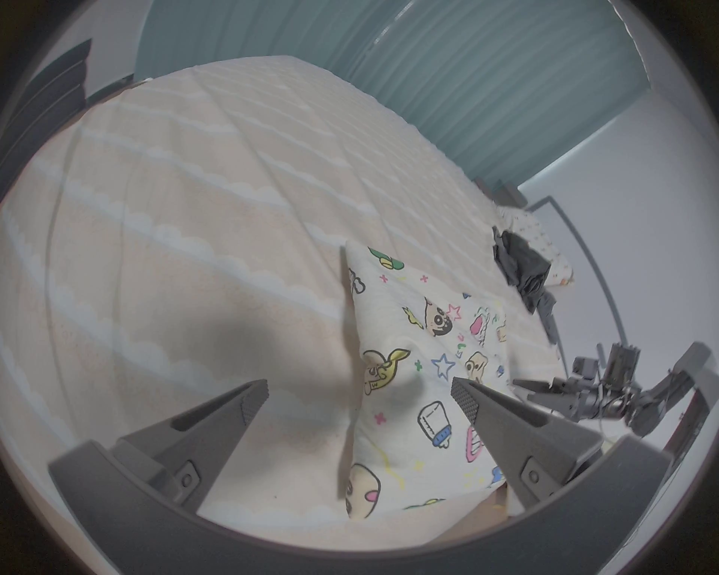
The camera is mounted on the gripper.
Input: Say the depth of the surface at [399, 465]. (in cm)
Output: Roughly 8.7 centimeters.
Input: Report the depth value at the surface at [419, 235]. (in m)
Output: Roughly 0.294 meters.
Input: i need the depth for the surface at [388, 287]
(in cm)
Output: Roughly 15.3 centimeters.
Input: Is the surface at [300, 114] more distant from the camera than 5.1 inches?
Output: Yes.
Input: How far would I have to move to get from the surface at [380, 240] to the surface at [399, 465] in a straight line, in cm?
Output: Roughly 21.1 centimeters.
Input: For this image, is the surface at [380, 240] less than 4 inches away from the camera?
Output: No.
